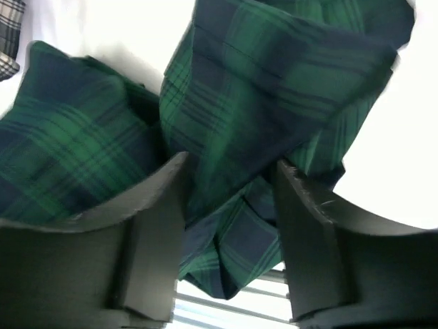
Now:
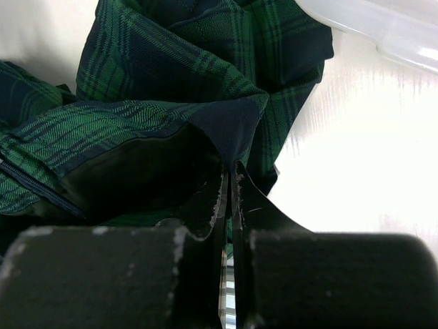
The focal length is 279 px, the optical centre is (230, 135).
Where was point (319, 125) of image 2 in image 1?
[378, 135]
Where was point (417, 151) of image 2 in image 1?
out of view
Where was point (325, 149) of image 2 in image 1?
[382, 157]
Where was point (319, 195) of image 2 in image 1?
[370, 202]
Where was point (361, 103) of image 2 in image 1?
[421, 118]
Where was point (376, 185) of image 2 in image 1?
[428, 197]
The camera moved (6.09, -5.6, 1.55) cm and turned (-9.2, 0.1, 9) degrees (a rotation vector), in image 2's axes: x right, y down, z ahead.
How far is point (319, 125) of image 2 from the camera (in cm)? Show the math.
Same point in image 1: (378, 135)
Lens distortion: small
Corrected for the turn = (378, 135) rotated by (9.2, -0.1, -9) degrees = (375, 66)
Parallax in y = 66 - 125 = -59 px
Pixels from centre = 66 - 135 = -69 px
Depth = (focal length · move down - pixels from centre · move ahead) / parallax = (279 · (-5.6) - (-69) · 1.55) / (-59) = (-1562.4 - (-106.95)) / (-59) = -1455.45 / (-59) = 24.7 cm
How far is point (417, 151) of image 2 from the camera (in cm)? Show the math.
Same point in image 1: out of view, so can't triangulate
Estimated depth ≈ 22.7 cm
